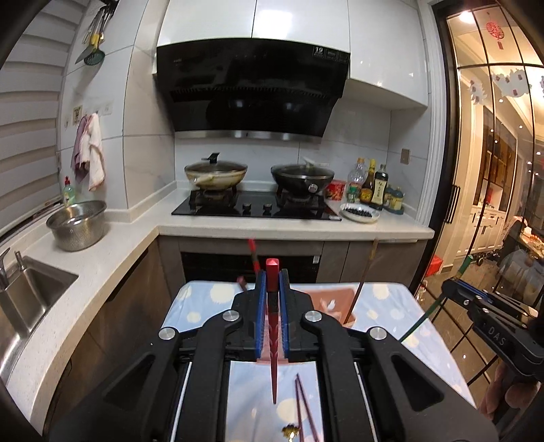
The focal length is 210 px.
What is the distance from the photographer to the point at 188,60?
68.6 centimetres

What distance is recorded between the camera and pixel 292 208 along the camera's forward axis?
1014 mm

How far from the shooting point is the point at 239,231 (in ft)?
2.575

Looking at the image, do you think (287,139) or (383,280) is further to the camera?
(287,139)

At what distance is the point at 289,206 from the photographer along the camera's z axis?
3.404 feet

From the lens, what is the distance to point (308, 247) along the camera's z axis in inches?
33.41

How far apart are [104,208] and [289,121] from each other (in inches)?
40.01

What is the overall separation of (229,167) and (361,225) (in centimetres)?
67.7

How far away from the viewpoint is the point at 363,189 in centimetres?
119.3

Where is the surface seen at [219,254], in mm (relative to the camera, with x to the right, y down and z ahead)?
(-217, 138, 832)

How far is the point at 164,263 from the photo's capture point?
830 millimetres

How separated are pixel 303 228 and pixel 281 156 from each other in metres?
0.630

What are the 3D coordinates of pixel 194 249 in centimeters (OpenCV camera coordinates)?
(-31.8, 11.9, 81.4)

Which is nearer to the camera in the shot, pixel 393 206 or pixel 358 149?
pixel 393 206

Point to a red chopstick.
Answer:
(273, 340)

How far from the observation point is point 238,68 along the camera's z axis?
0.747 meters

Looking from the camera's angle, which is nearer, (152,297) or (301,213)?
(152,297)

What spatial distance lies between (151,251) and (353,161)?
4.266 feet
